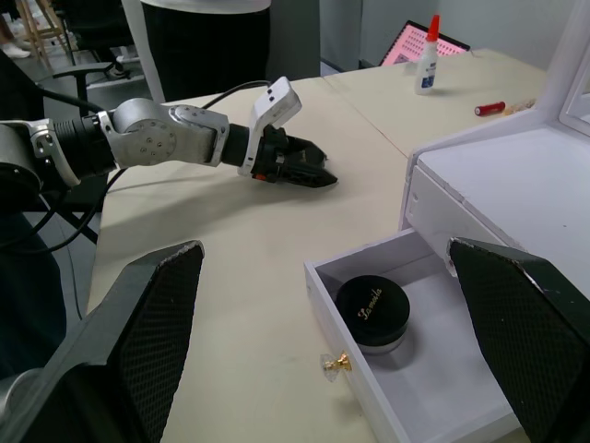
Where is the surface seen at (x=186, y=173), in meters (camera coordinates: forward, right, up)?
(0.492, -0.147, 0.056)

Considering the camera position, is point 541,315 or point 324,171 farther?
point 324,171

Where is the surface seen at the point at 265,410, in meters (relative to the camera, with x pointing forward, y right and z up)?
(0.256, -0.021, -0.137)

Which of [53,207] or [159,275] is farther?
[53,207]

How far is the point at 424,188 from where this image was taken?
0.881 ft

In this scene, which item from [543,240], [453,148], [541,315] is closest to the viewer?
[541,315]

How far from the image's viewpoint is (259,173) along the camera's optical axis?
0.438m

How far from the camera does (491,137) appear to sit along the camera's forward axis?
286 mm

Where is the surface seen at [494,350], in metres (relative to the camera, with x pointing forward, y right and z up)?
(0.083, 0.045, -0.031)

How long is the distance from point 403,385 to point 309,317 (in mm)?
90

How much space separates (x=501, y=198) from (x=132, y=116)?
0.328m

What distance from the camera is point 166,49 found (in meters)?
0.903

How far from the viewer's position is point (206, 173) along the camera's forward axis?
1.600 ft

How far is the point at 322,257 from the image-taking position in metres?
0.364

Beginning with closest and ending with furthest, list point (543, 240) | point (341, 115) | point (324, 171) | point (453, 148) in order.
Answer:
point (543, 240)
point (453, 148)
point (324, 171)
point (341, 115)

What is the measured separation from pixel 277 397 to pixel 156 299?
22.3 centimetres

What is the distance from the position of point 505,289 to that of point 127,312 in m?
0.076

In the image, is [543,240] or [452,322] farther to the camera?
[452,322]

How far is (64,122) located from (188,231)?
0.159m

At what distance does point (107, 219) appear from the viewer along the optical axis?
0.429 m

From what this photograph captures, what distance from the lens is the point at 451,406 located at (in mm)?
249

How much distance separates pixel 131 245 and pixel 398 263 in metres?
0.276

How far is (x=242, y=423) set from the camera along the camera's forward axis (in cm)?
25.0
